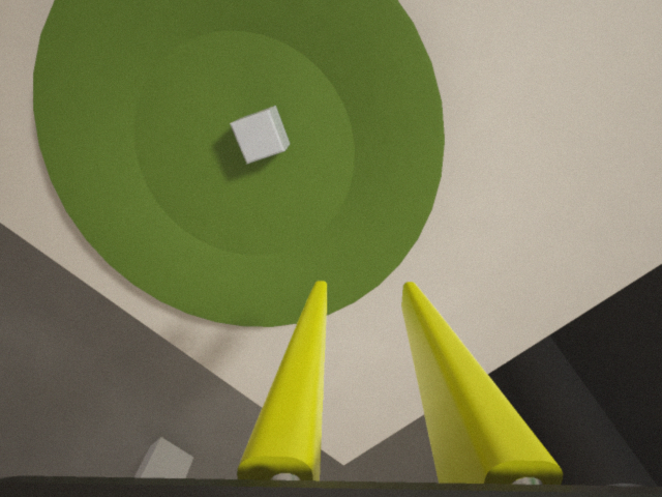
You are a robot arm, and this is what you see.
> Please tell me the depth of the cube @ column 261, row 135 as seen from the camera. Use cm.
Approx. 20.7 centimeters
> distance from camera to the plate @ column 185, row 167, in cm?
Approx. 23.9 centimeters
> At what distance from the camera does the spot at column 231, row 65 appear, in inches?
Approx. 8.4 inches
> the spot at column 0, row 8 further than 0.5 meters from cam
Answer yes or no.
No
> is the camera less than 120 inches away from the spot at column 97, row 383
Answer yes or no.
Yes
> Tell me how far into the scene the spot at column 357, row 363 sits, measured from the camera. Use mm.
Approx. 303 millimeters
